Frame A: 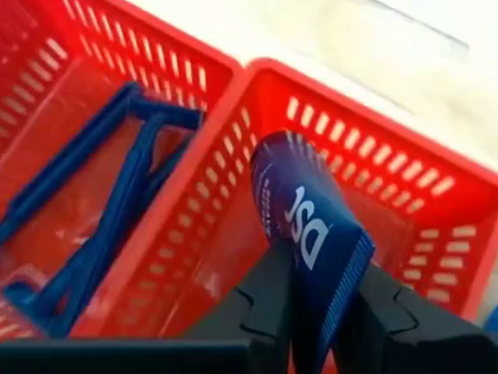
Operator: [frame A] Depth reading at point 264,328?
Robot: 0.060 metres
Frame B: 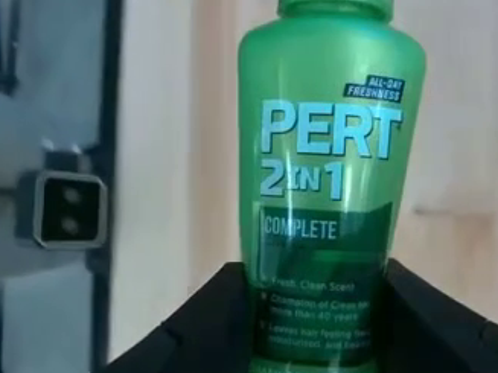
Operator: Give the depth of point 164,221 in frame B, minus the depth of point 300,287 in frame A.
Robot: 0.213 metres
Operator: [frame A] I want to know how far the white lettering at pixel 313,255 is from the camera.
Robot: 0.085 metres
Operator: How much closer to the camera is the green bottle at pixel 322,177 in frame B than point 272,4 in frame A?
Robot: 0.135 metres
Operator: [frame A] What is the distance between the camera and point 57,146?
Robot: 0.205 metres
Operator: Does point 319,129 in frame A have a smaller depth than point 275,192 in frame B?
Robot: no
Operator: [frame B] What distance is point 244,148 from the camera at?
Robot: 0.098 metres
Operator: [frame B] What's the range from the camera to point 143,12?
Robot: 0.327 metres
